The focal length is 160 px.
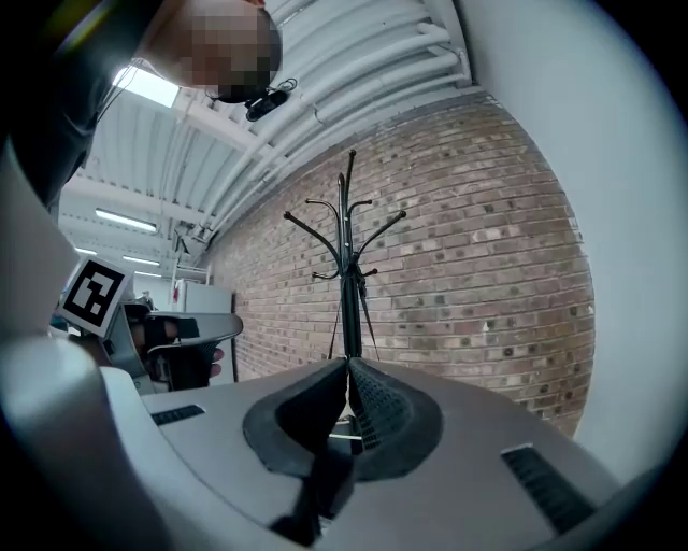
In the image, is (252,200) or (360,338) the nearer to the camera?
(360,338)

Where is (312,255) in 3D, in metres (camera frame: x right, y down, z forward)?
(-0.219, -0.134, 1.027)

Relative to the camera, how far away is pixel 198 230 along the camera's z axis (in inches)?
83.03

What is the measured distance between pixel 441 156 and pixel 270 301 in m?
1.483

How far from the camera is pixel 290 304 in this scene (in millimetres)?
1078

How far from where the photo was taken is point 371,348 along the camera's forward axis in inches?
28.51

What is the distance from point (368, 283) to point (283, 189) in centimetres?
128.6

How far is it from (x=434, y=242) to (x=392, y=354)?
523 millimetres

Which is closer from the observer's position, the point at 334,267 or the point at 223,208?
the point at 334,267

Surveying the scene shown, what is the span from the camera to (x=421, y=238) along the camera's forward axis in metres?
0.672

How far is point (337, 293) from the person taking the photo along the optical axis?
0.877 metres

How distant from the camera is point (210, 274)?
239.2 centimetres

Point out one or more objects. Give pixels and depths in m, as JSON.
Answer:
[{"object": "rack", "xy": [350, 259], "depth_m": 0.491}]

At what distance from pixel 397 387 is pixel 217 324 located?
17.2 cm

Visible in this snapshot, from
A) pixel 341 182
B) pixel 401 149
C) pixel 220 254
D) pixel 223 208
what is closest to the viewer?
pixel 341 182

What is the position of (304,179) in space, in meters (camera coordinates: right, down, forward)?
(-0.353, -0.826, 1.238)

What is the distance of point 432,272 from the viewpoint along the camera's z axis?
62.9 cm

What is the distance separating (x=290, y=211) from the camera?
49.49 inches
